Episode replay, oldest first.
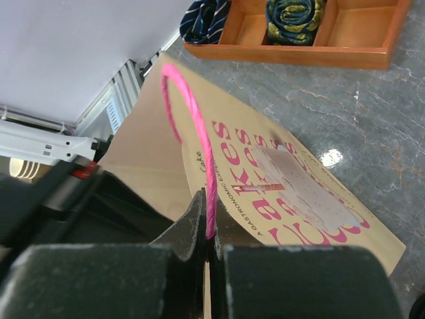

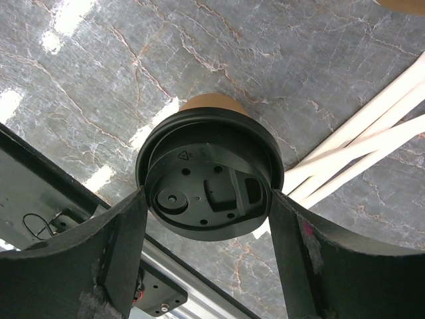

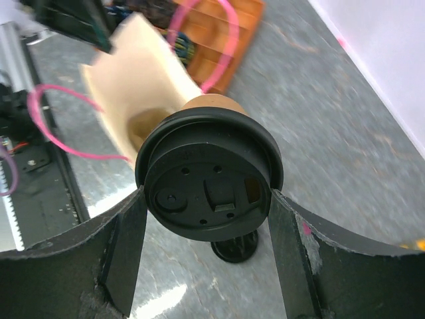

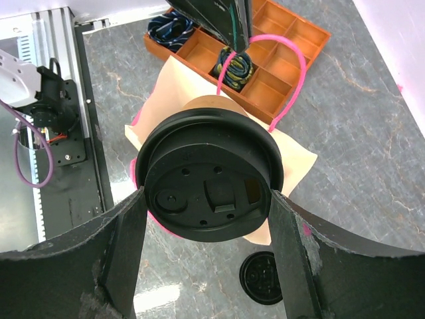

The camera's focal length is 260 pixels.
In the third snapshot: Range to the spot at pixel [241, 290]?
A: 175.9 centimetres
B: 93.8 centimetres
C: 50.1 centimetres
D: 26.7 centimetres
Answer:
C
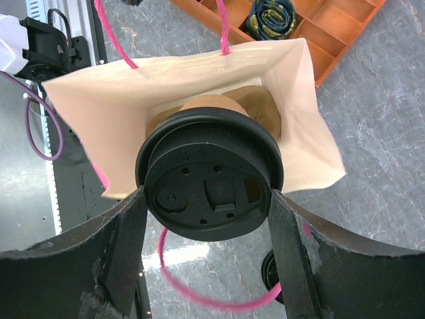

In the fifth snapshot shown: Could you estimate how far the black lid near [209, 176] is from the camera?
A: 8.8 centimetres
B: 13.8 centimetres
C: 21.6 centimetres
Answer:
B
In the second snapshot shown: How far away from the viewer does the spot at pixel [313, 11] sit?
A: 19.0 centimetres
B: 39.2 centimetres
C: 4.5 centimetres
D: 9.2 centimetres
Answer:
A
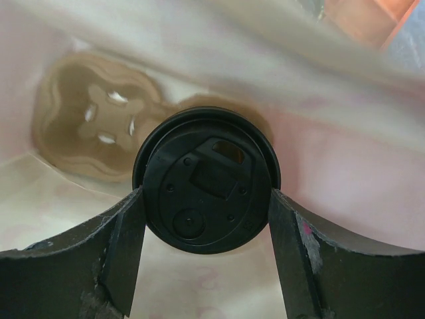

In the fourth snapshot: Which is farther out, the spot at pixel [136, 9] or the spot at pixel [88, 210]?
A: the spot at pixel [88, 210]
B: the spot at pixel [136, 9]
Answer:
B
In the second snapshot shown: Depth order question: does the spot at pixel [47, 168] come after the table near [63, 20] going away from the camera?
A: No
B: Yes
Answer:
B
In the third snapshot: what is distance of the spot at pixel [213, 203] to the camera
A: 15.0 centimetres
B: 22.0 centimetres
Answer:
A
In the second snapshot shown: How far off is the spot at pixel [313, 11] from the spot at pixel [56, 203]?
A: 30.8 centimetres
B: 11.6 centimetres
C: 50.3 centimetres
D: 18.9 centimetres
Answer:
A
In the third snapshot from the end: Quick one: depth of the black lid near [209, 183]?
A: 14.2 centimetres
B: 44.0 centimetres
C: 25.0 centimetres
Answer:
A
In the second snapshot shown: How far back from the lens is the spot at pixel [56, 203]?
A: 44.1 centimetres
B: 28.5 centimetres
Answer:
B
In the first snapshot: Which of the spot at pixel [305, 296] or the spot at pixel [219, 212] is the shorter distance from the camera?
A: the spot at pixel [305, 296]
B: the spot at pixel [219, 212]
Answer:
A
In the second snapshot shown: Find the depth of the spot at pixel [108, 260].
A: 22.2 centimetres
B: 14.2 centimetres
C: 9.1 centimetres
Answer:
C
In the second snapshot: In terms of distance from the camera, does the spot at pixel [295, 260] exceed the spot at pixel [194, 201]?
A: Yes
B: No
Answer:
B
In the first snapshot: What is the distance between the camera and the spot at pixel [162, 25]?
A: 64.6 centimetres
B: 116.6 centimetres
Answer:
A
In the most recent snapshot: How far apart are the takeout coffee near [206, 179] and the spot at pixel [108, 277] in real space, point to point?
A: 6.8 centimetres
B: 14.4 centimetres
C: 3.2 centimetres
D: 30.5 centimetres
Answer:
A
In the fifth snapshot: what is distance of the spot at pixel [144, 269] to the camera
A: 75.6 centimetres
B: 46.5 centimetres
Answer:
B
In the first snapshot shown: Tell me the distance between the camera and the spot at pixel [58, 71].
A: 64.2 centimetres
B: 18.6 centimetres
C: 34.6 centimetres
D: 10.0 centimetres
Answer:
A
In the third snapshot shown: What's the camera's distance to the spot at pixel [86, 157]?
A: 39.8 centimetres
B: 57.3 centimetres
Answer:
B
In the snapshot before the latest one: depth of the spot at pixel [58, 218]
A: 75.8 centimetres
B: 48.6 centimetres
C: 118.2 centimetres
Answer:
B
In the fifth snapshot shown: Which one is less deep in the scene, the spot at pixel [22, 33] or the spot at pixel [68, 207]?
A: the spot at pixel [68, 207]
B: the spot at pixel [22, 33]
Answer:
B
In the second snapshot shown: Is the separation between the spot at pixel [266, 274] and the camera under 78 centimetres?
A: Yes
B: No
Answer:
A
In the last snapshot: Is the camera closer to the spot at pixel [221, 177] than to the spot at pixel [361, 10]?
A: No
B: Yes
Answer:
B
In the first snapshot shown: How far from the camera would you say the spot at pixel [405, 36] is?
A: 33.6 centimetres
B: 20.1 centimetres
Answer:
A
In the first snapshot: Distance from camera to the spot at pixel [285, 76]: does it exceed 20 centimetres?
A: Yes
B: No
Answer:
A
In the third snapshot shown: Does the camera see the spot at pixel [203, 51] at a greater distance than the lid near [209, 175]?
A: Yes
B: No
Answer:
A
